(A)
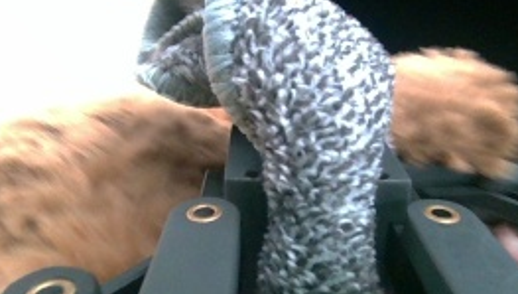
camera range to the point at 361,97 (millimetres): 82
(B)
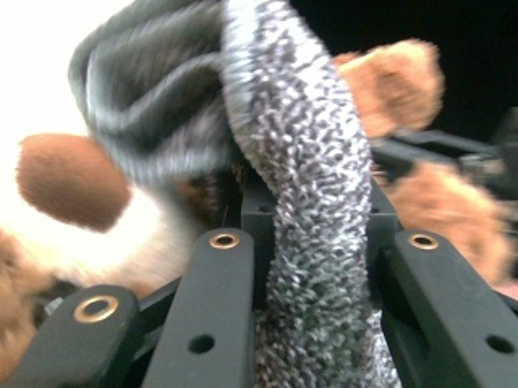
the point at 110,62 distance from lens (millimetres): 102
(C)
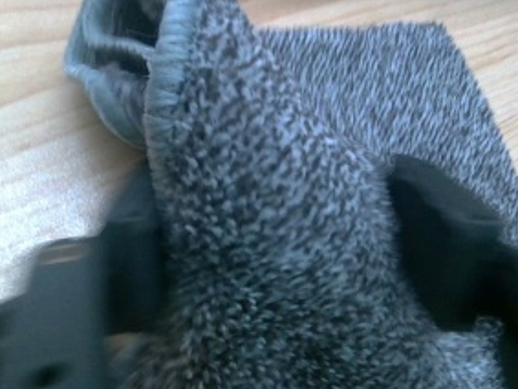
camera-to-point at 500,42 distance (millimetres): 190
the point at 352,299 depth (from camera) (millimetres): 82
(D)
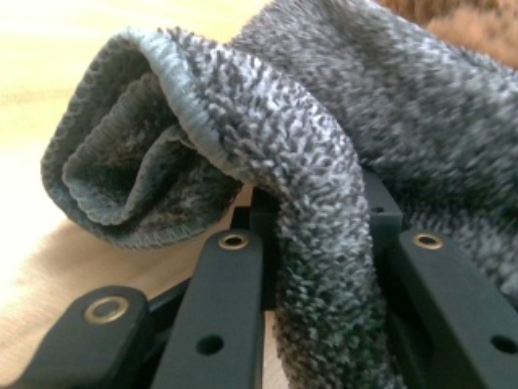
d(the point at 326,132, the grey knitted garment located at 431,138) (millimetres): 37
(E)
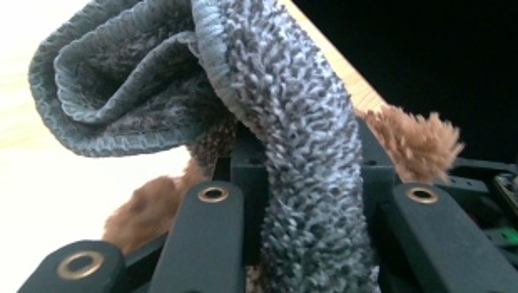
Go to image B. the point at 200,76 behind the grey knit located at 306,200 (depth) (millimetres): 21
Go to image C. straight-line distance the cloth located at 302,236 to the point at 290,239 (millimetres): 3
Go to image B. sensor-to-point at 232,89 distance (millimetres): 81
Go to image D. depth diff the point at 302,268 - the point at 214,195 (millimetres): -27
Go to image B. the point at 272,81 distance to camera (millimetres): 78
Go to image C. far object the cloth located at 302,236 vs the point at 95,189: point at 95,189
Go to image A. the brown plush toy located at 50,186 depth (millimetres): 121
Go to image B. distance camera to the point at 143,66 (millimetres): 102
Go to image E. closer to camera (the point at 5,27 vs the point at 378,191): point at 378,191
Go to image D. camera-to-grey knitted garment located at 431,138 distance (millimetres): 95
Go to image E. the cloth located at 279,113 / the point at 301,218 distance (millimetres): 23
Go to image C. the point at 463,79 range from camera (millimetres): 140
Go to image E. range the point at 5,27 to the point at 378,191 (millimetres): 271
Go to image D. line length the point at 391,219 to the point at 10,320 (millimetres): 116
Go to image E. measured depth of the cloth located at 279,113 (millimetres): 80
